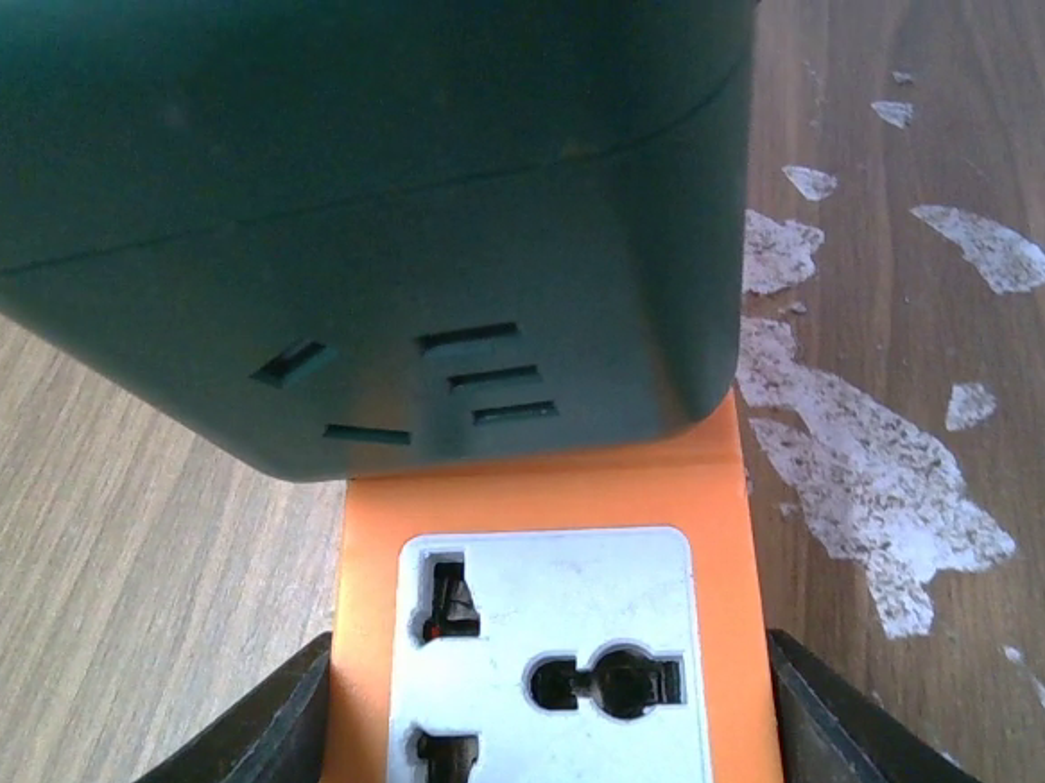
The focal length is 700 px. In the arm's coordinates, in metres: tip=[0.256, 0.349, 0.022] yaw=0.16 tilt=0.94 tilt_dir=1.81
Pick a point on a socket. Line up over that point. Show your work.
Socket: pixel (549, 717)
Going straight down, the gripper lands at: (553, 673)
Error right in the picture ≈ 0.002 m
Error up in the picture ≈ -0.007 m
Picture right, in the arm's axes = (cos(yaw), sin(yaw)) = (cos(0.16), sin(0.16)) = (0.987, 0.159)
Picture up, in the arm's axes = (-sin(yaw), cos(yaw)) = (-0.159, 0.987)
Move = error right × picture right + error up × picture up = 0.002 × (0.987, 0.159) + (-0.007) × (-0.159, 0.987) = (0.003, -0.007) m
Goal = tip + move = (0.256, 0.349) + (0.003, -0.007) = (0.259, 0.342) m
Distance to move = √(0.003² + (-0.007)²) = 0.008 m
Lined up already (within 0.02 m)? 0.008 < 0.02, so yes
